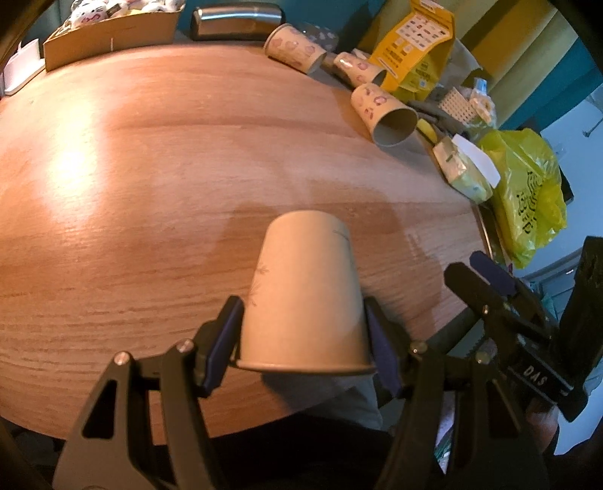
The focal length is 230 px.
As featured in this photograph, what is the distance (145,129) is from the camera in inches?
6.13

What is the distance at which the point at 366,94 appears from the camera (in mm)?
266

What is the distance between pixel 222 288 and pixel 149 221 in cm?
7.0

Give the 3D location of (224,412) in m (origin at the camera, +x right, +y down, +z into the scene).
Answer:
(-0.046, 0.101, 0.108)

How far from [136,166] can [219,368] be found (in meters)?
0.16

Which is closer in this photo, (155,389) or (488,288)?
(155,389)

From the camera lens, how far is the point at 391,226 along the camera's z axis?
22.8 centimetres

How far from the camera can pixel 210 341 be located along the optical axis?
76 millimetres

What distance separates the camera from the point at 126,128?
0.482 ft

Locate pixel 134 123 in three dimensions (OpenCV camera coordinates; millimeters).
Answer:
(-155, -113, 153)

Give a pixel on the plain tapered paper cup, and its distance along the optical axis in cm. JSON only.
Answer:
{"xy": [305, 294], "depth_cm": 9.4}

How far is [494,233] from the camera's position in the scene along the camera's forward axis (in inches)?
13.25

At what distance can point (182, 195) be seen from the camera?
15.1 centimetres

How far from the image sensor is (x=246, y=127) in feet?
0.66

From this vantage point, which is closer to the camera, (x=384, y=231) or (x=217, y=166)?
(x=217, y=166)

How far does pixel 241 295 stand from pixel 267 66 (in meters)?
0.33

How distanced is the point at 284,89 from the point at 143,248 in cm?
26.2
